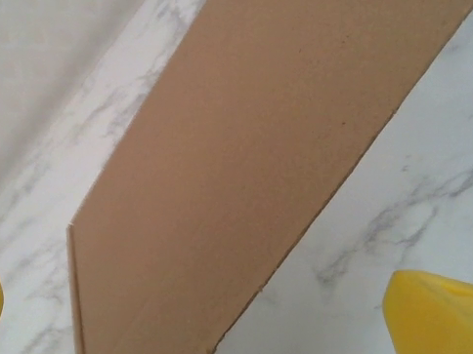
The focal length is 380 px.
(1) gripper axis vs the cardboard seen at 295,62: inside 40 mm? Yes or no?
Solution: no
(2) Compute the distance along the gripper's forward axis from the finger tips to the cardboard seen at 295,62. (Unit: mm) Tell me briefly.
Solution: Around 96 mm to go.
